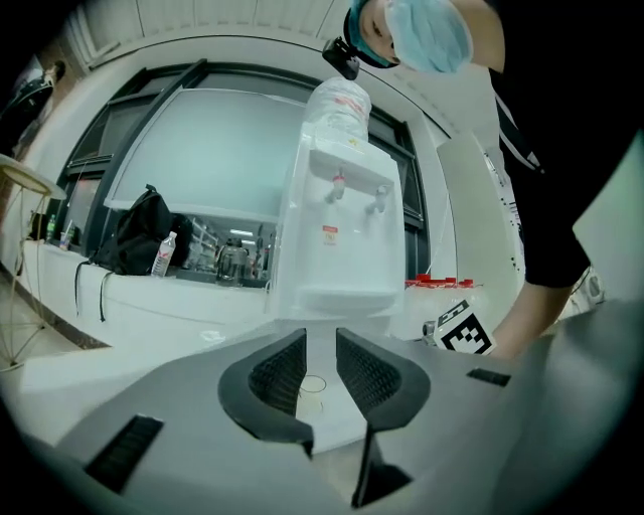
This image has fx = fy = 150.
Question: Could you estimate how far point (x=354, y=226) is from the camera? A rough figure will do.
Answer: The camera's distance to point (x=354, y=226) comes out to 0.35 meters.

Question: Camera distance of the dispenser near (x=341, y=241)? A rough figure will do.
Answer: From where the picture was taken, the dispenser near (x=341, y=241) is about 0.33 meters away.

Question: how far away is point (x=246, y=220) from the camera in this shot
A rough figure will do.
Answer: In camera coordinates, point (x=246, y=220) has a depth of 0.86 meters.

Question: How far is point (x=417, y=269) from me, looking through this camera? A rough figure will do.
Answer: From where the picture was taken, point (x=417, y=269) is about 1.36 meters away.

Question: Do you think point (x=236, y=127) or point (x=317, y=275) is closer to the camera?
Answer: Measured from the camera, the closer of point (x=236, y=127) and point (x=317, y=275) is point (x=317, y=275).

Question: Tell me the distance from the viewpoint to point (x=209, y=253). A rough figure will do.
Answer: Point (x=209, y=253) lies at roughly 0.84 meters from the camera.

